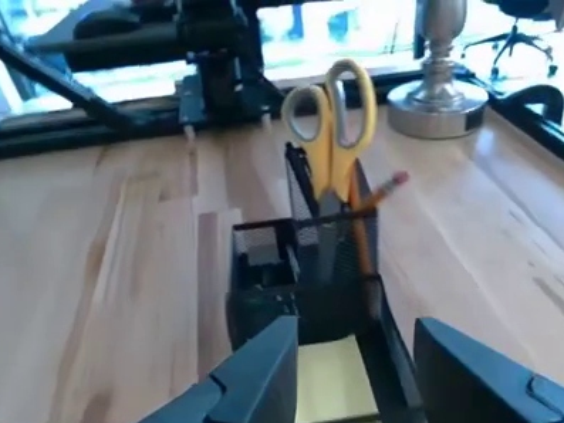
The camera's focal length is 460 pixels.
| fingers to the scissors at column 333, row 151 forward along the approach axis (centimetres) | 24 |
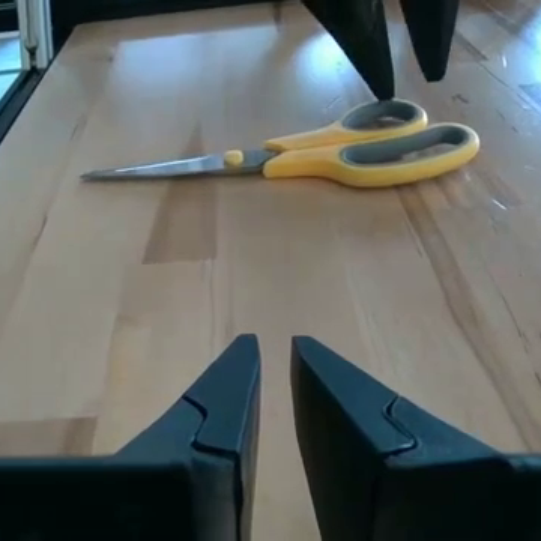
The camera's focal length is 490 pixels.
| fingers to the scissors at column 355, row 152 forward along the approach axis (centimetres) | 14 |
